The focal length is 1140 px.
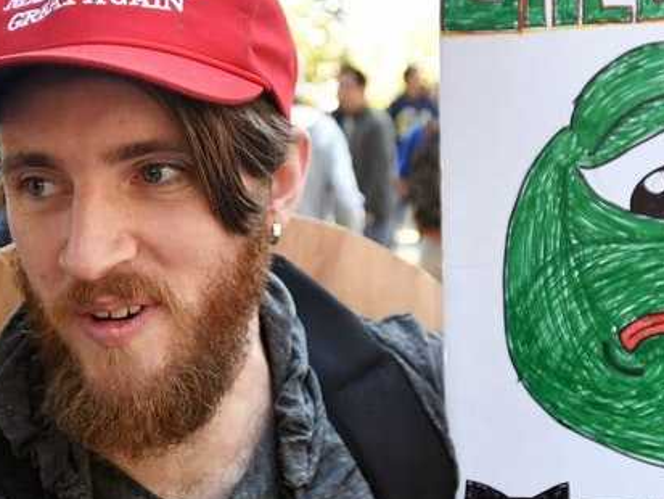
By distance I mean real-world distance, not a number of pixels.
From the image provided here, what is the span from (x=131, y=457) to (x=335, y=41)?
97.3 ft

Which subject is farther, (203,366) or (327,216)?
(327,216)

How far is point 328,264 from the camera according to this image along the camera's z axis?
191cm

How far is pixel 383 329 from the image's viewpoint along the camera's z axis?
1.69m

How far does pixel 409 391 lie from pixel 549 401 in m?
0.27

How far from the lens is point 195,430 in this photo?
4.54 ft

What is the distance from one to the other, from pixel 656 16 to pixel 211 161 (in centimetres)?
53

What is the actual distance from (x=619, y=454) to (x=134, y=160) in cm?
64

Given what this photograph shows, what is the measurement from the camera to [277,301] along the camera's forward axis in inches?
63.0

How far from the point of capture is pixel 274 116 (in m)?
1.47

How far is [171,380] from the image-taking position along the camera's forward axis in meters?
1.35

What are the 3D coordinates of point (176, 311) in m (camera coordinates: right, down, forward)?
(-0.18, 0.07, 1.35)

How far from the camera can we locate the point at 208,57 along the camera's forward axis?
1.36 meters

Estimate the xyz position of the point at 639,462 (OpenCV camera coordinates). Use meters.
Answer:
(0.35, 0.24, 1.25)

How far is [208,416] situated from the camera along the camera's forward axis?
140cm

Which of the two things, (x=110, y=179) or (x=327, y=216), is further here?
(x=327, y=216)

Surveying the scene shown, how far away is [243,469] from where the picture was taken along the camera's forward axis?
1.44 metres

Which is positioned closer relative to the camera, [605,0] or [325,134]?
[605,0]

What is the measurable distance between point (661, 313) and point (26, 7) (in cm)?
81

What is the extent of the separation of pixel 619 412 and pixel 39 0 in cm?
82

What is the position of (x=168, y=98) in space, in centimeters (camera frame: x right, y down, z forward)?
(-18, -17, 133)
